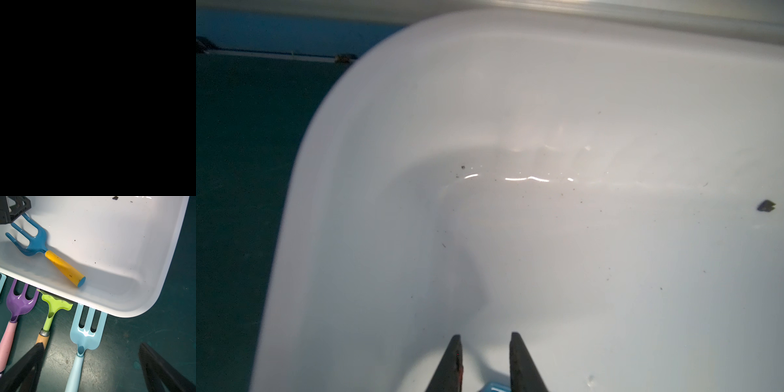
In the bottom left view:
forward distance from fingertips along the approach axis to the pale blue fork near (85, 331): 107 mm
